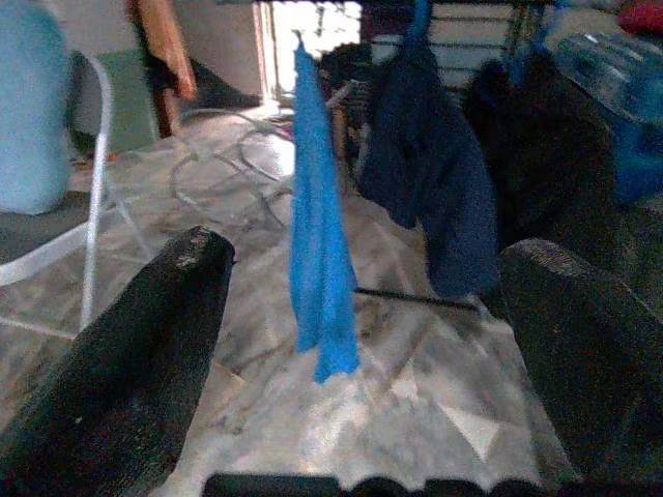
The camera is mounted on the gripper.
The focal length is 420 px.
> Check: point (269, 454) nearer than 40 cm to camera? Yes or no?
No.
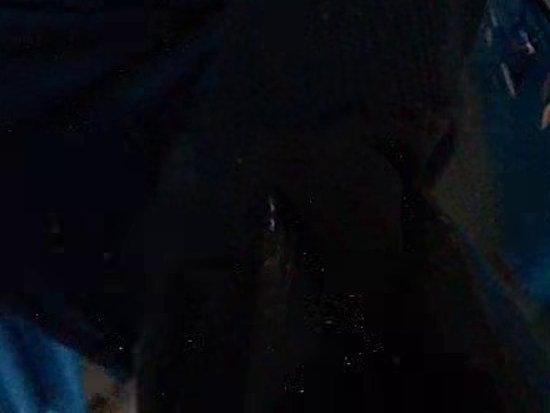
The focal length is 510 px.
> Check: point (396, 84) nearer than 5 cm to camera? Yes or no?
No.
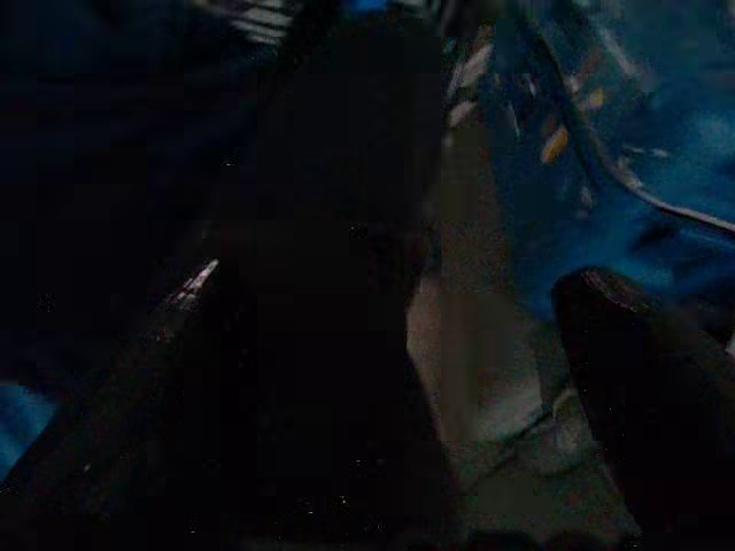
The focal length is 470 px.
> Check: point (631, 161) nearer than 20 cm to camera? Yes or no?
No.
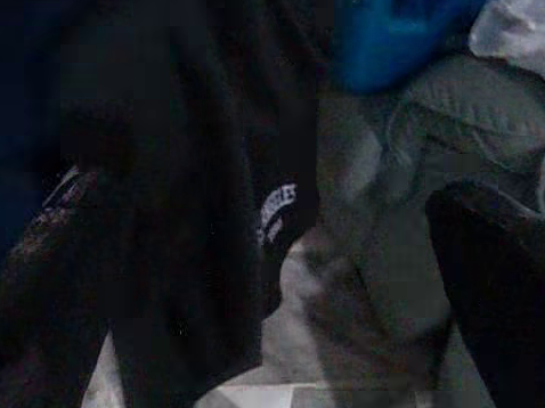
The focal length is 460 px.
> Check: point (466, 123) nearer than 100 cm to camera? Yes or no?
Yes.
